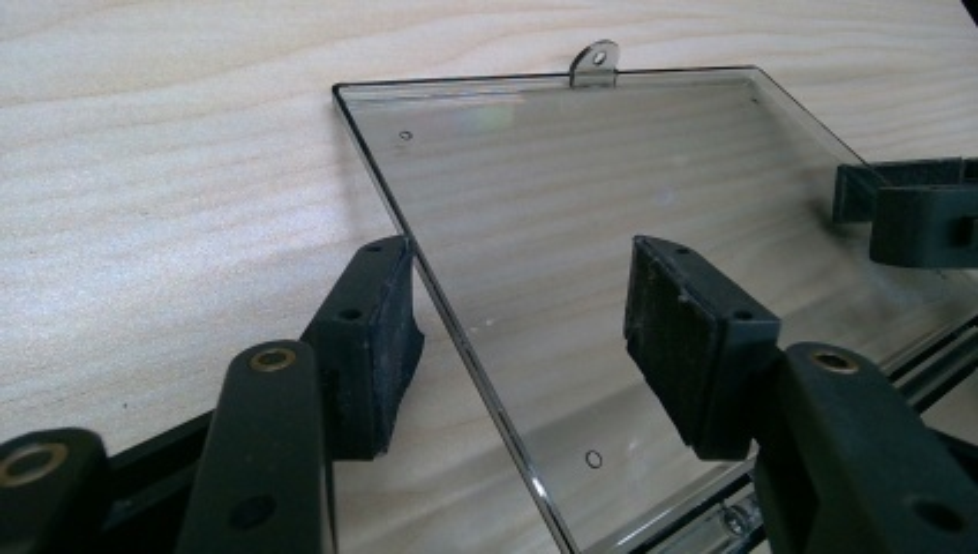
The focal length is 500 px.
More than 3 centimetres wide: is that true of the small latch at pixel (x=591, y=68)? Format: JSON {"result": false}
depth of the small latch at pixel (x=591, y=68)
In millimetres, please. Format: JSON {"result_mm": 173}
